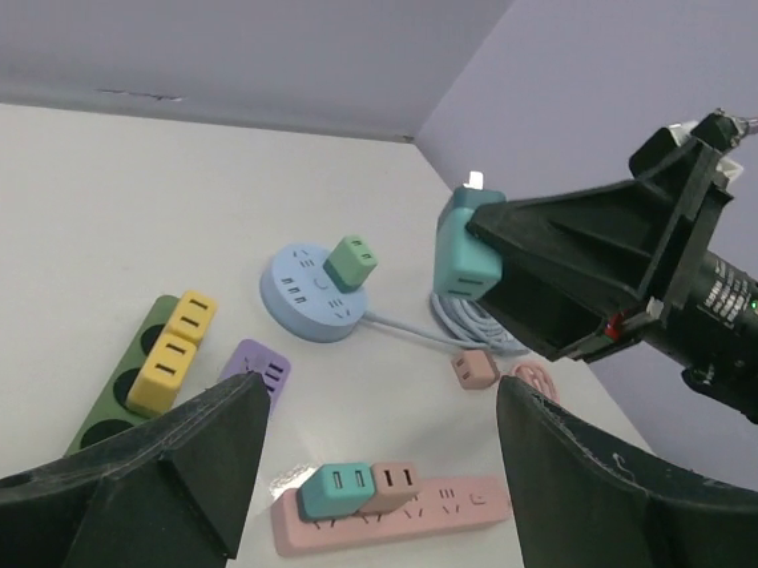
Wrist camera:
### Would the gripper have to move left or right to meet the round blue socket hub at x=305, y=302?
left

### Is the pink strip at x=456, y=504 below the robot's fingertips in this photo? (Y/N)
Y

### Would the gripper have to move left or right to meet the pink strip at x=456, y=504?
right

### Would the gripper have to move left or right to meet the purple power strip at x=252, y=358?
left

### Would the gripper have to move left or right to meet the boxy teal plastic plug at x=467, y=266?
right

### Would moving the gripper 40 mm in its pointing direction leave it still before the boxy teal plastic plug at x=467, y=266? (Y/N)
Y

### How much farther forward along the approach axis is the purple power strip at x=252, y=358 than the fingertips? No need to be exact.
16 cm

